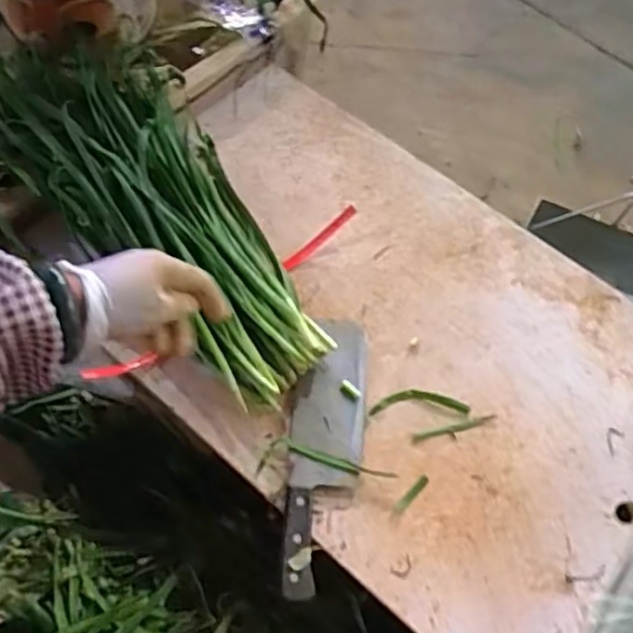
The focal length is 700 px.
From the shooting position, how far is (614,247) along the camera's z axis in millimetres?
1078

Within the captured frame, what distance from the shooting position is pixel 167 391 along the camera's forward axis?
0.679 metres

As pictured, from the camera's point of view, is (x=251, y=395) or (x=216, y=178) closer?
(x=251, y=395)

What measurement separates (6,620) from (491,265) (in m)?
0.595

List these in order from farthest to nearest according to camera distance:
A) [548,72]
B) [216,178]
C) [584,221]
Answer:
1. [548,72]
2. [584,221]
3. [216,178]

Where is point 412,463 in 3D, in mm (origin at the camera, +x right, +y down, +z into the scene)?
(90, 136, 658)

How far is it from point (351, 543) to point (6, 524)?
1.181 ft

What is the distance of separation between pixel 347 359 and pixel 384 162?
255 millimetres

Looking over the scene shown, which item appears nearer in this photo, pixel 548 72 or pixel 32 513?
pixel 32 513

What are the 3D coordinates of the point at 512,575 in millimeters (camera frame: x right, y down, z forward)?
(170, 225, 619)

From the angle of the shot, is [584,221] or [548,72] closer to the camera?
[584,221]

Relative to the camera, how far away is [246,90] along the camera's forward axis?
85.8 centimetres

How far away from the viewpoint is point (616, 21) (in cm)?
132.8

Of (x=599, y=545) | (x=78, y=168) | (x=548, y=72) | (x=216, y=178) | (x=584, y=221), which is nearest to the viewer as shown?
(x=599, y=545)

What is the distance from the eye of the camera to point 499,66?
1.297m

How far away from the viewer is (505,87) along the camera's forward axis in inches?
50.05

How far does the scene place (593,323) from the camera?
730mm

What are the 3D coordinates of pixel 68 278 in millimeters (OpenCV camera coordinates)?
(-170, -26, 477)

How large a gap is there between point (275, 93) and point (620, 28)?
82.6 centimetres

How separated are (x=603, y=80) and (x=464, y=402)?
83.7 centimetres

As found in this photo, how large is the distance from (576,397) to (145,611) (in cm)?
45.8

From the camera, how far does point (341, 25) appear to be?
4.364 ft

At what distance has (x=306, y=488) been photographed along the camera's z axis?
2.074ft
